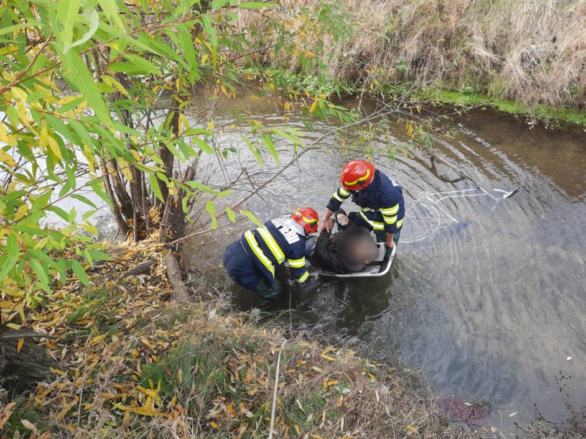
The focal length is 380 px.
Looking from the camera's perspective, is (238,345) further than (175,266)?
No

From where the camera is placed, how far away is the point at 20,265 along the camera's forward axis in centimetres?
162

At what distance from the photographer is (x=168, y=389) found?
302cm

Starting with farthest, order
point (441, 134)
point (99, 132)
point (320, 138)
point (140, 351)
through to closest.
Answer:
point (441, 134) → point (320, 138) → point (140, 351) → point (99, 132)

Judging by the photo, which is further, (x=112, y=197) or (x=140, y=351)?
(x=112, y=197)

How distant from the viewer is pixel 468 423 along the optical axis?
12.9 ft

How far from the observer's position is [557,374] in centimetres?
438

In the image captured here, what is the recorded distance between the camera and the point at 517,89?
9765 millimetres

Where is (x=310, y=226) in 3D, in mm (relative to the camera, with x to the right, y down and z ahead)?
(231, 86, 4886)

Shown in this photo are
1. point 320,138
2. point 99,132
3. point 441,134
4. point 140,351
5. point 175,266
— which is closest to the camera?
point 99,132

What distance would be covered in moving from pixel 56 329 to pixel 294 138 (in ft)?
9.73

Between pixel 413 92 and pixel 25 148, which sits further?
pixel 413 92

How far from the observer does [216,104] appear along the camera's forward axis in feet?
15.2

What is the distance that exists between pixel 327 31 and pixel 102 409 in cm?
413

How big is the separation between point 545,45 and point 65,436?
12.2 m

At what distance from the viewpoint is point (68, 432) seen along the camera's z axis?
2.46 metres

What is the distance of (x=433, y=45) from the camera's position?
35.3 ft

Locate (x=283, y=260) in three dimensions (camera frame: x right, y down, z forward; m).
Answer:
(-0.12, 0.51, 4.76)

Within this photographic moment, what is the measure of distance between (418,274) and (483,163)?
3925mm

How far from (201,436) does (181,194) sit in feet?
10.8

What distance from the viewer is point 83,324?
11.7ft

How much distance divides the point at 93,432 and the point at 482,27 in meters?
12.4

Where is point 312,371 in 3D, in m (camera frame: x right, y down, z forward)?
(0.19, 1.49, 3.67)
